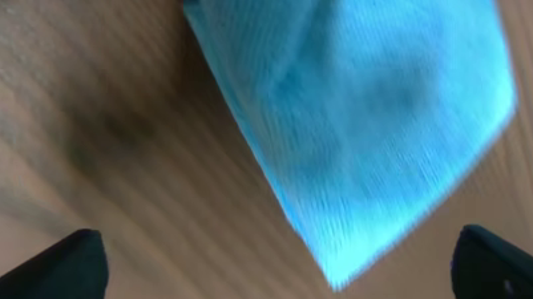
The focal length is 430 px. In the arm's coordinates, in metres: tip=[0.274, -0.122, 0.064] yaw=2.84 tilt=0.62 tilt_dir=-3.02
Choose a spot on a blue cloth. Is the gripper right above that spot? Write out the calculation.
Blue cloth: pixel (343, 17)
Where the gripper would land: (155, 152)
Offset right in the picture: about 0.057 m
Offset up in the picture: about 0.049 m
Picture right, in the arm's axes = (cos(yaw), sin(yaw)) = (cos(2.84), sin(2.84)) = (-0.955, 0.297)
Picture up, in the arm's axes = (-sin(yaw), cos(yaw)) = (-0.297, -0.955)
Move = offset right * picture right + offset up * picture up = 0.057 * (-0.955, 0.297) + 0.049 * (-0.297, -0.955) = (-0.069, -0.030) m
Target = tip + move = (0.274, -0.122) + (-0.069, -0.030) = (0.205, -0.152) m
Distance to move = sqrt((-0.069)^2 + (-0.030)^2) = 0.075 m
Lined up (within 0.02 m)? 0.075 >= 0.02, so no
